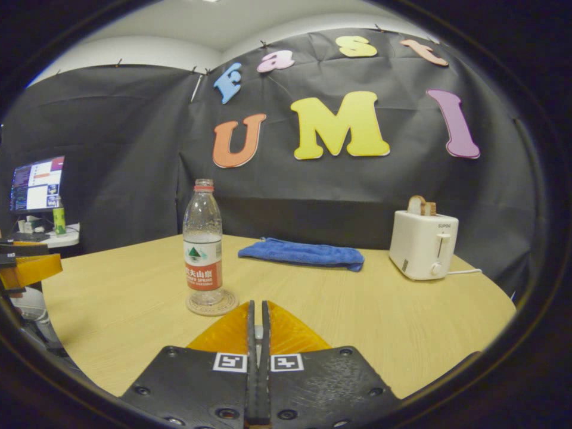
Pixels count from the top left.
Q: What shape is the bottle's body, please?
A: Roughly cylindrical, narrowing towards the top
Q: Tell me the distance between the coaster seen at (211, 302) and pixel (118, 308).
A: 0.174 meters.
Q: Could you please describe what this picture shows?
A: A gripper with orange fingers faces a table holding a plastic bottle, a folded blue cloth and a white toaster with bread in it, with colourful letters on a black backdrop behind.
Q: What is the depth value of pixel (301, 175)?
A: 0.700 meters.
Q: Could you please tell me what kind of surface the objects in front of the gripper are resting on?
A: They are resting on a light wood-coloured table.
